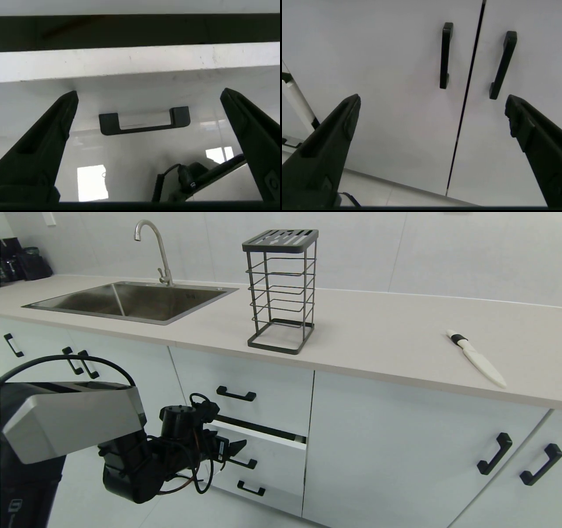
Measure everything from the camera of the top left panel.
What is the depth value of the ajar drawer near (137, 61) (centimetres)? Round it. 11 centimetres
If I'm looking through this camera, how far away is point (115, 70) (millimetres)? 112 millimetres
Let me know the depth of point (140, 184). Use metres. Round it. 0.58 metres
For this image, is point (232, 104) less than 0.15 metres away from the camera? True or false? True
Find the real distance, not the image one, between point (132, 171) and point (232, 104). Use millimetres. 526 millimetres
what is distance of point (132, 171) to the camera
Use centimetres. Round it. 59 centimetres
